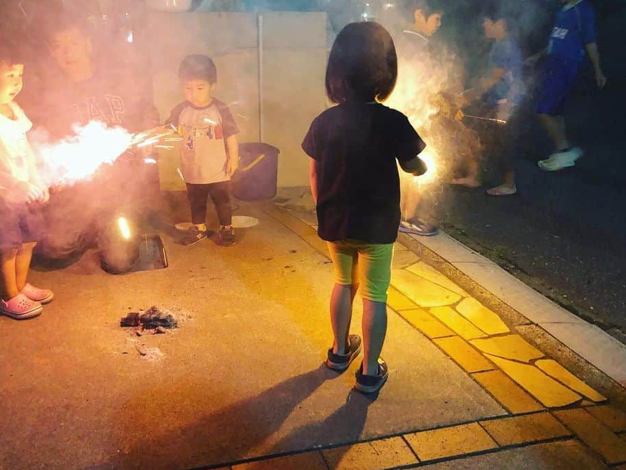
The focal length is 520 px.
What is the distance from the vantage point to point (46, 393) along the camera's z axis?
300cm

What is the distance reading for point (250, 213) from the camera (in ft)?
20.3

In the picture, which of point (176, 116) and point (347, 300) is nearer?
point (347, 300)

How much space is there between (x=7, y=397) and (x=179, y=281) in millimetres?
1700

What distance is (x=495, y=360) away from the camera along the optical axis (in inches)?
140

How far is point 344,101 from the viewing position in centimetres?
291

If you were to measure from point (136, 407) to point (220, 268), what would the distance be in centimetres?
193

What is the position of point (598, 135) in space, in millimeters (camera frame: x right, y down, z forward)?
(5912, -2072, 10969)

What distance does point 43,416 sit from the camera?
282 cm

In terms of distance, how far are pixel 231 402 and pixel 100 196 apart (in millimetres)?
2858

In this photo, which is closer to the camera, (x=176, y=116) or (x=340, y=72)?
(x=340, y=72)

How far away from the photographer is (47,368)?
3.23 m

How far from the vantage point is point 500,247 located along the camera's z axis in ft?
18.5

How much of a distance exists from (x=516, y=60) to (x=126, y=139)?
524cm

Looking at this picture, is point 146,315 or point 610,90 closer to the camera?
point 146,315

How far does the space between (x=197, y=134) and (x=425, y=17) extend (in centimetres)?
303

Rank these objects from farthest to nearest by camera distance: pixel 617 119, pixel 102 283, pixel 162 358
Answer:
pixel 617 119 → pixel 102 283 → pixel 162 358

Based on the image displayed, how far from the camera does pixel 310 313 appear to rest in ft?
13.2

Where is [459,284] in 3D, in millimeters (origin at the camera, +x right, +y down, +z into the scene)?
(1307, 437, 4708)

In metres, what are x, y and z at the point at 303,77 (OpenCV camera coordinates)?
(-0.13, -2.13, 6.97)

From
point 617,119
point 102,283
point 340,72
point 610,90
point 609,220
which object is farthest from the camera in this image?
point 610,90

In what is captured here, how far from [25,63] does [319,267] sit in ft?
9.90

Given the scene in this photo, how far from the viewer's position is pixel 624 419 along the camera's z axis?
121 inches
